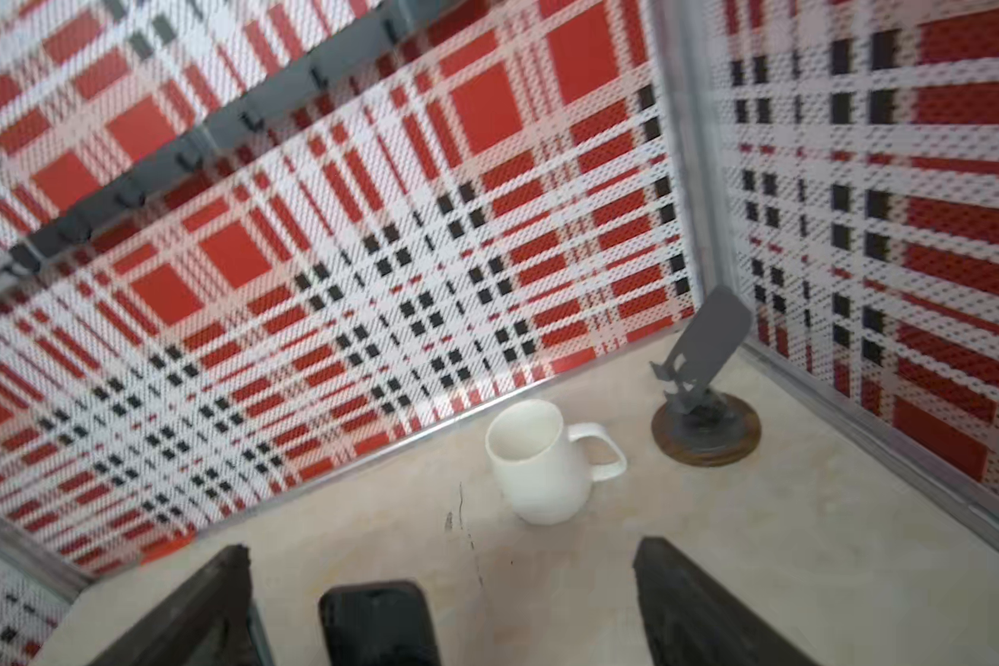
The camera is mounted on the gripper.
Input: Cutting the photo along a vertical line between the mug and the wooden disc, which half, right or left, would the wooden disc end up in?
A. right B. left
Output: A
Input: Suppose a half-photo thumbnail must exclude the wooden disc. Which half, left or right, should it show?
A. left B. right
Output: A
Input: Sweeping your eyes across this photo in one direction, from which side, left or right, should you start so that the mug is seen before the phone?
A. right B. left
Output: A
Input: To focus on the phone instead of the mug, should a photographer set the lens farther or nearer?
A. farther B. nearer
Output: B
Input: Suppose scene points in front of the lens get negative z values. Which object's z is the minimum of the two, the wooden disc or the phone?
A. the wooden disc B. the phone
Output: A
